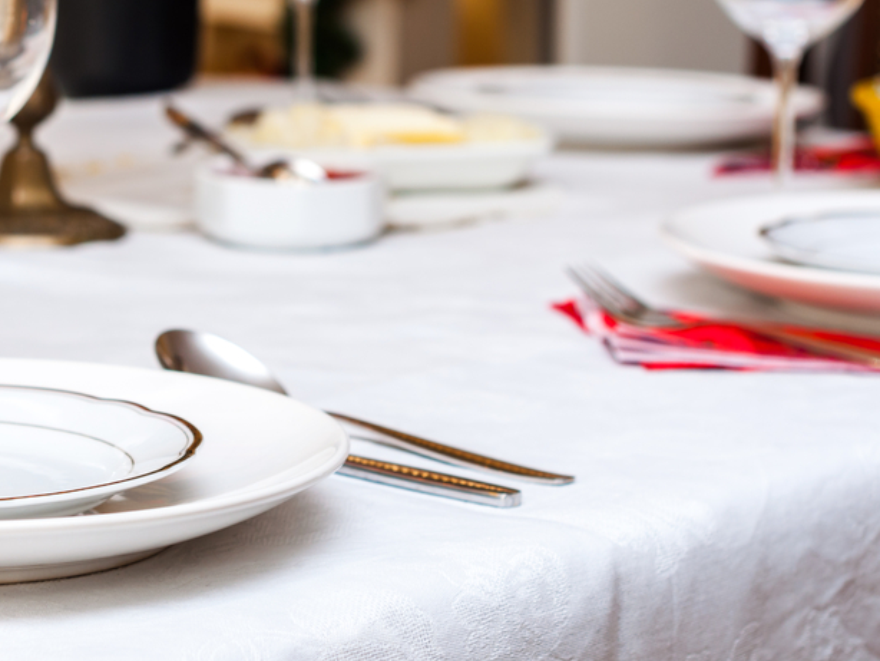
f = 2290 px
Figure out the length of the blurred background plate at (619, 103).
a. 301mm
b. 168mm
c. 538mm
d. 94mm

a. 301mm

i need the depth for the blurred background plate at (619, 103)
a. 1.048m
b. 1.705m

b. 1.705m

